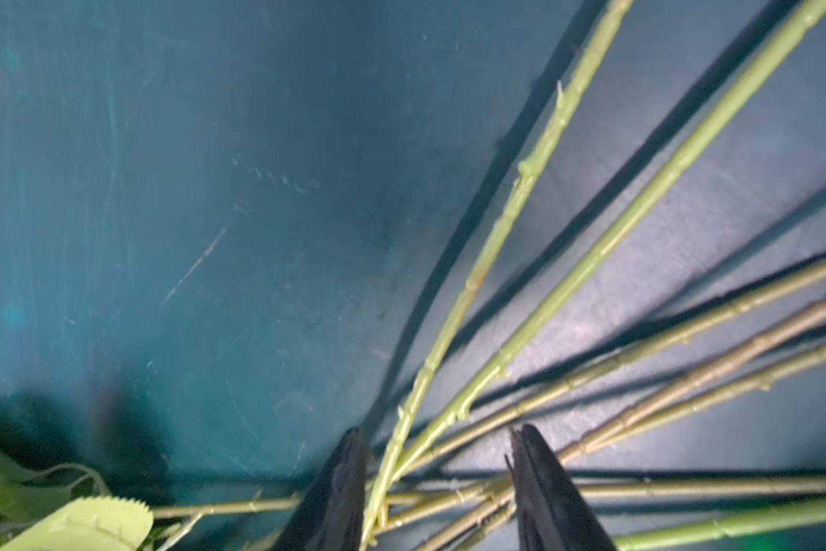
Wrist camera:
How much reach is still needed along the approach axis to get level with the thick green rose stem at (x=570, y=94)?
Approx. 5.5 centimetres.
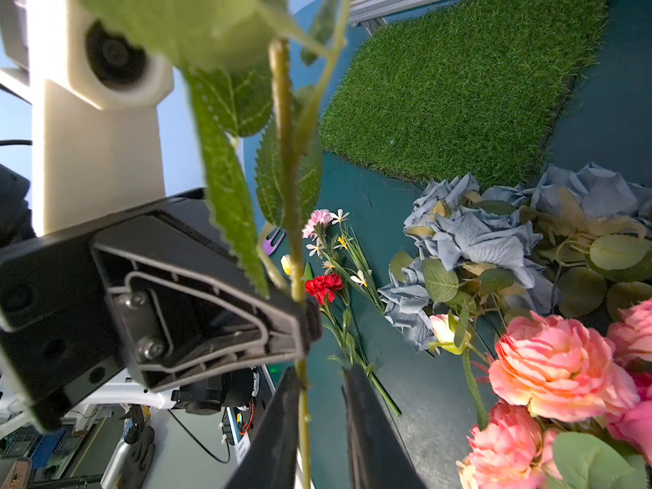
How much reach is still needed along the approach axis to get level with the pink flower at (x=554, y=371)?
Approx. 5.8 centimetres.
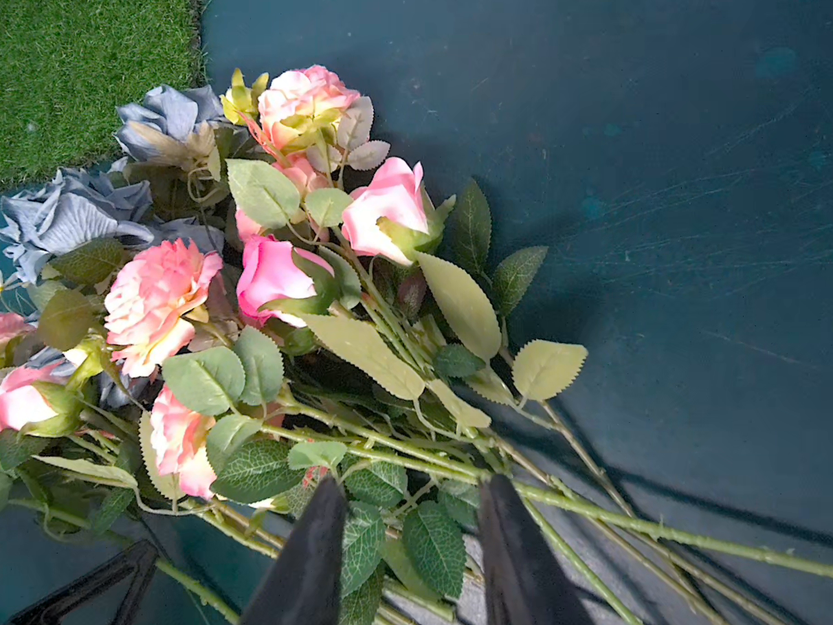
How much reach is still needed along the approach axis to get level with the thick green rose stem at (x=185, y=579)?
Approx. 13.6 centimetres.
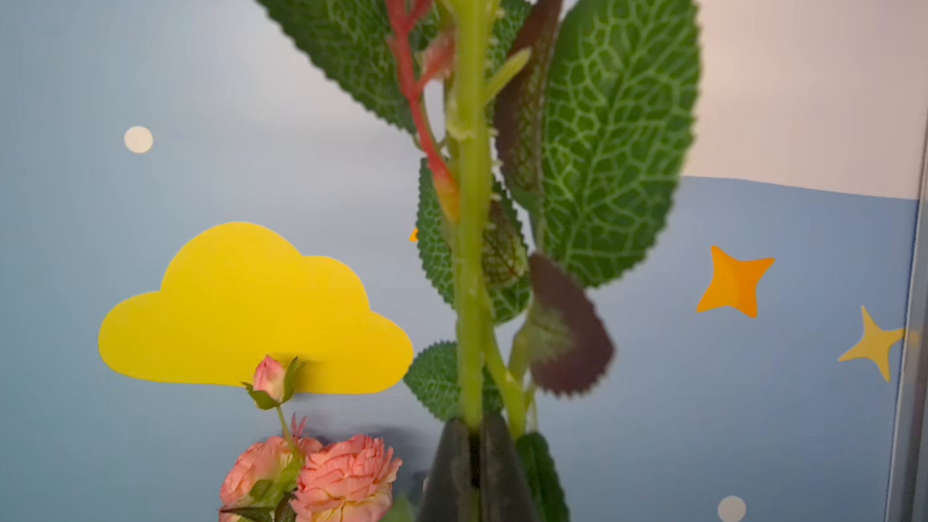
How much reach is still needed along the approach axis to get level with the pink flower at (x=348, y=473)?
Approx. 12.3 centimetres.
